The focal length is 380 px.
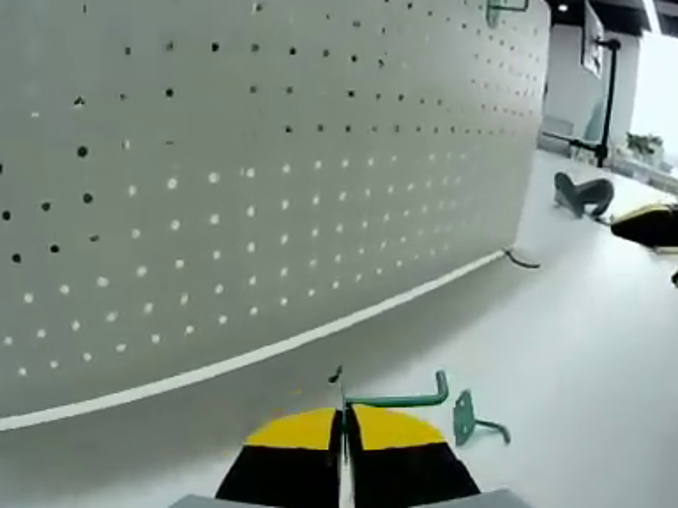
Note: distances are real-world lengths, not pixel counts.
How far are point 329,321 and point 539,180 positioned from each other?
3.266 feet

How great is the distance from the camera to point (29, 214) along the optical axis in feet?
0.49

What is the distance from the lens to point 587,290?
429 millimetres

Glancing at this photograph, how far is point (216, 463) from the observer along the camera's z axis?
20.1 centimetres

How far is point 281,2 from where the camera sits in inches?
7.36

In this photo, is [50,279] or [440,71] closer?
[50,279]

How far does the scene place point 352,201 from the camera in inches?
11.46

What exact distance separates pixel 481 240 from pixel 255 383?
0.33m

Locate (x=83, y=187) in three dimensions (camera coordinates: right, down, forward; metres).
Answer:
(-0.138, -0.034, 0.166)

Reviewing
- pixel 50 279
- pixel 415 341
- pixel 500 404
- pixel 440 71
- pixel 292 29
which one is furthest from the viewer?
pixel 415 341

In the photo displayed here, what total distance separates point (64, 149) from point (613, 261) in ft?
2.38

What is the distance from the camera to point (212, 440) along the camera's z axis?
21.7 cm

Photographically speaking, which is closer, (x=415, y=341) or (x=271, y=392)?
(x=271, y=392)

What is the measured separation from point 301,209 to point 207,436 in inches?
6.81

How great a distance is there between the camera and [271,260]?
0.27 meters

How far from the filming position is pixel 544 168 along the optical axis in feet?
4.14

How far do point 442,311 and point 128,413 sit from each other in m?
0.31

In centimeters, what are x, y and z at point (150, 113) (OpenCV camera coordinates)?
(-10.2, -7.5, 17.4)

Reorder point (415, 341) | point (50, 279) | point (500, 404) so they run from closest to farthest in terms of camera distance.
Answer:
point (50, 279) < point (500, 404) < point (415, 341)

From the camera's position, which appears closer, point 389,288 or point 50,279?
point 50,279

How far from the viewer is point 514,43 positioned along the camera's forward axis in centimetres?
34.5

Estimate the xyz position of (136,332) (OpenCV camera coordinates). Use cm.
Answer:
(-13.4, 5.4, 21.9)

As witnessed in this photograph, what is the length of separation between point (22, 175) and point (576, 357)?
1.502 feet
